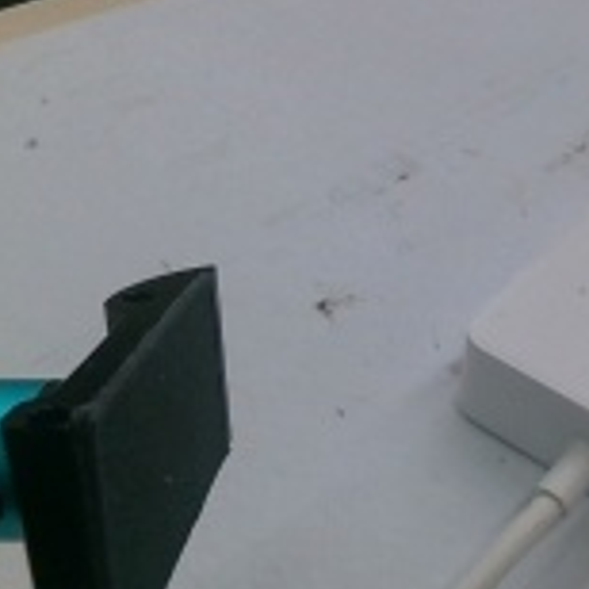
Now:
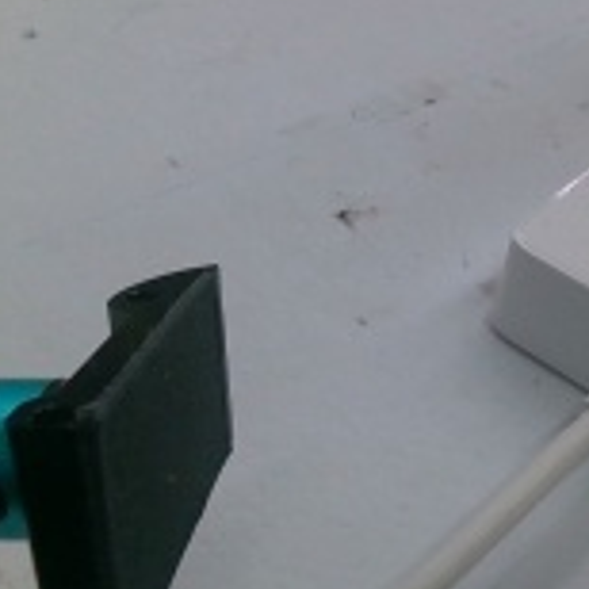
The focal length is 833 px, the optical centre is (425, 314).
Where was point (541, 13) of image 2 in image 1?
[510, 70]
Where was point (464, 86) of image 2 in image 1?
[436, 157]
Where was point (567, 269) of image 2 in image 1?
[517, 362]
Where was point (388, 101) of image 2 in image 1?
[364, 181]
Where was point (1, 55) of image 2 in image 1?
[7, 168]
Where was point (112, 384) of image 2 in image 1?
on the gripper
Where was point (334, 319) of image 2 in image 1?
[316, 412]
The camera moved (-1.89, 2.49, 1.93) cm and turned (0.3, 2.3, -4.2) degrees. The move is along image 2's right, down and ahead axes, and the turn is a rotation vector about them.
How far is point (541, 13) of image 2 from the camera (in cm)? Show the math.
In image 1: (510, 70)
Lens distortion: small
Without the rotation = (510, 70) rotated by (-0.3, -2.3, 4.2) degrees = (494, 81)
Shift in y = 81 - 13 = 68 px
Pixels from centre = 81 - 314 = -233 px
Depth = (focal length · move down - pixels from centre · move ahead) / shift = (833 · 2.49 - (-233) · 1.93) / 68 = (2074.17 - (-449.69)) / 68 = 2523.86 / 68 = 37.1 cm
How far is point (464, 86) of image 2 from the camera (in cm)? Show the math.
In image 1: (436, 157)
Lens distortion: small
Without the rotation = (436, 157) rotated by (-0.3, -2.3, 4.2) degrees = (414, 162)
Shift in y = 162 - 86 = 76 px
Pixels from centre = 162 - 314 = -152 px
Depth = (focal length · move down - pixels from centre · move ahead) / shift = (833 · 2.49 - (-152) · 1.93) / 76 = (2074.17 - (-293.36)) / 76 = 2367.53 / 76 = 31.2 cm
